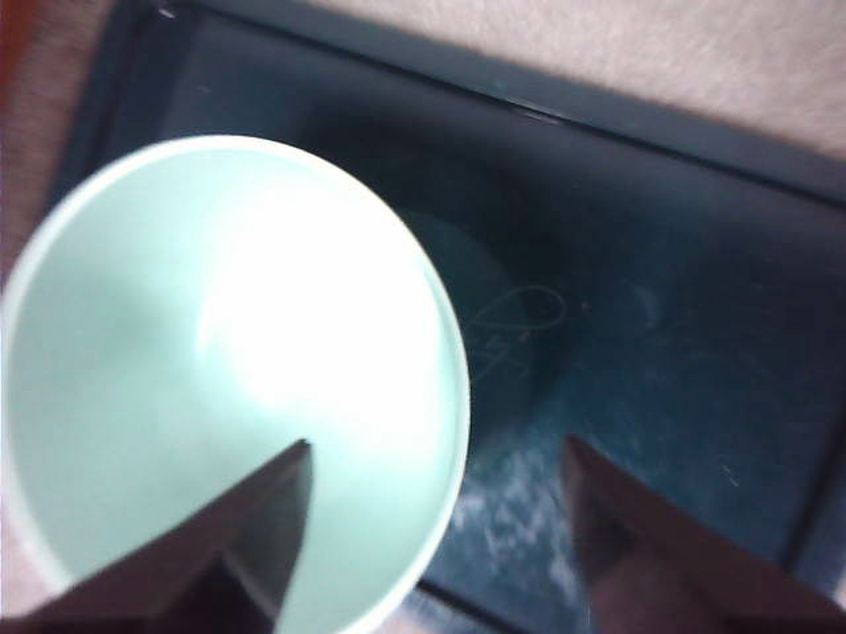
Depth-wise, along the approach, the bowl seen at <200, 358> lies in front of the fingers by 69 mm.
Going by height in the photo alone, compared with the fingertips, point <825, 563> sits lower.
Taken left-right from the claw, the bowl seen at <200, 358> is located 75 mm left.
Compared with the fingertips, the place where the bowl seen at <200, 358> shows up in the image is higher.
